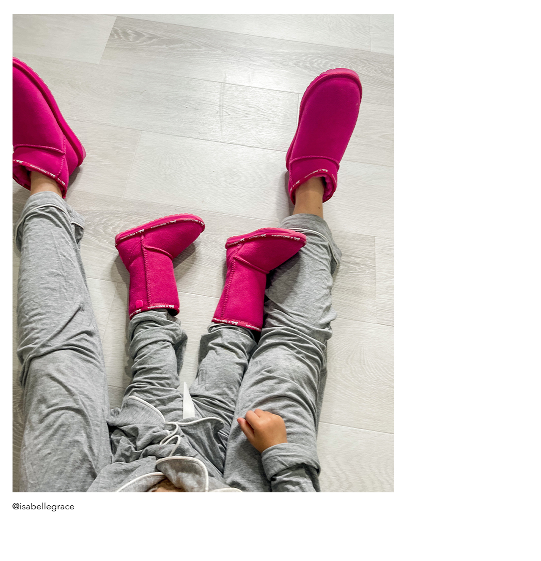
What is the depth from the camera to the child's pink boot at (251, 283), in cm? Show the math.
Edge pixels: (272, 228), (251, 330)
True size across the view ≈ 19.7 cm
Size in pixels = √((272 - 251)² + (330 - 228)²) = 104 px
Focal length ≈ 430 px
Distance from the camera = focal length · true size / size in pixels = 430 · 19.7 / 104 = 81.5 cm
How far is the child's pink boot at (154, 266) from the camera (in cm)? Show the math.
Edge pixels: (172, 215), (173, 315)
True size across the view ≈ 19.5 cm
Size in pixels = √((173 - 172)² + (315 - 215)²) = 100 px
Distance from the camera = focal length · true size / size in pixels = 430 · 19.5 / 100 = 83.8 cm
